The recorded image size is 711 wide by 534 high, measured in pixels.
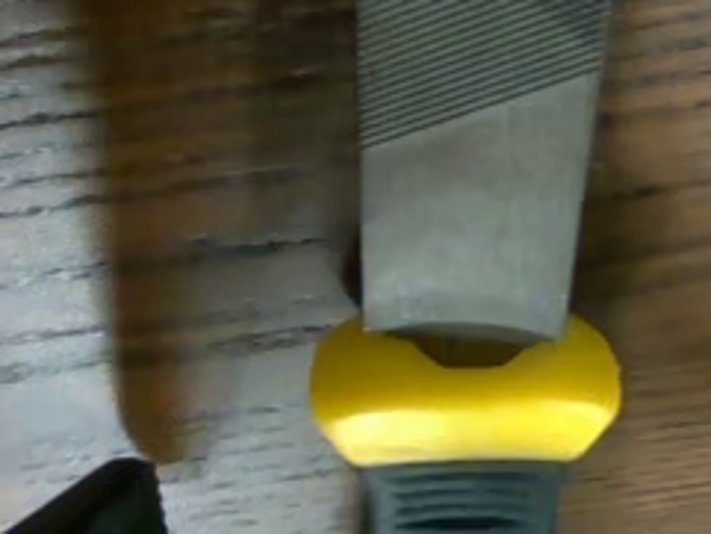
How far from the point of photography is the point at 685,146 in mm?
73

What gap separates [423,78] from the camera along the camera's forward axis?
61 millimetres

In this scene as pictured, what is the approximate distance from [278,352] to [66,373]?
0.019 m

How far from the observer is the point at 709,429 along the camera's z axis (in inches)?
3.86

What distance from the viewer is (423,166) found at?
0.066 meters

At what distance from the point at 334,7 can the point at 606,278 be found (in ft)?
0.115

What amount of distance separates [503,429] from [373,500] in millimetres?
14

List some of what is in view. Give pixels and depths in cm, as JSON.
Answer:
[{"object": "metal file", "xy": [473, 19], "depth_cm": 5.8}]

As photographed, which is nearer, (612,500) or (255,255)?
(255,255)

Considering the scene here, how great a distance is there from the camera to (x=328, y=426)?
0.257 feet

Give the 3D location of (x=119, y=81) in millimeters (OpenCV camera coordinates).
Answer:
(-17, -13, 71)

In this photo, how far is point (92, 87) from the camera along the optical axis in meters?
0.071

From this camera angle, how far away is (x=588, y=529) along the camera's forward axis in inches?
4.38

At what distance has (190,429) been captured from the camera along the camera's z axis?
0.322 feet

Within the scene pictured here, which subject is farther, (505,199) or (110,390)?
(110,390)

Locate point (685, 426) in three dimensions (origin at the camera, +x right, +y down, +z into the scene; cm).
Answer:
(3.4, 1.7, 9.8)

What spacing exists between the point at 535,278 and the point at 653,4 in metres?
0.022
